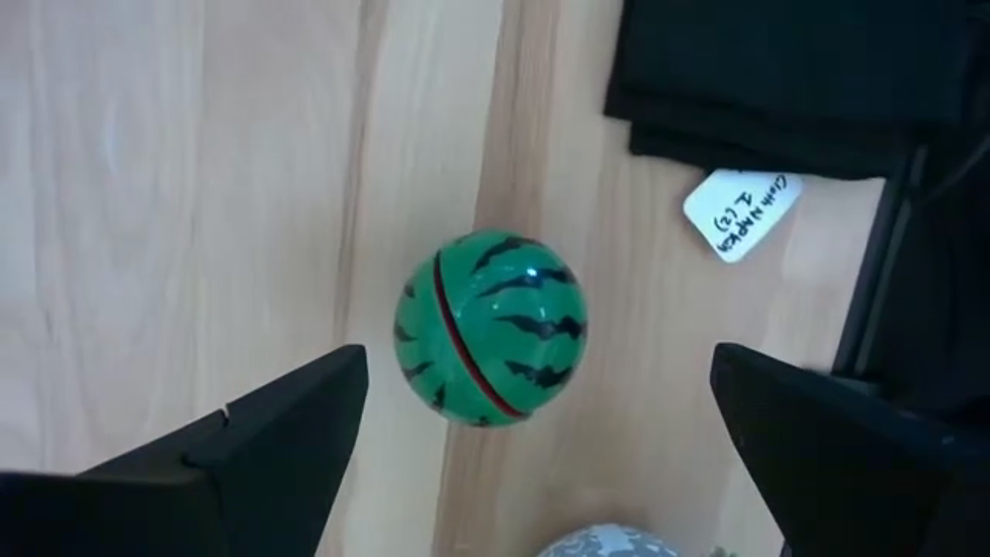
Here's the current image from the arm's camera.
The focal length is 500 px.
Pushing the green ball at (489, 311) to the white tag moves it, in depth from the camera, farther
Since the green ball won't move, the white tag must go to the left in the image to meet it.
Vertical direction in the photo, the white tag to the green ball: down.
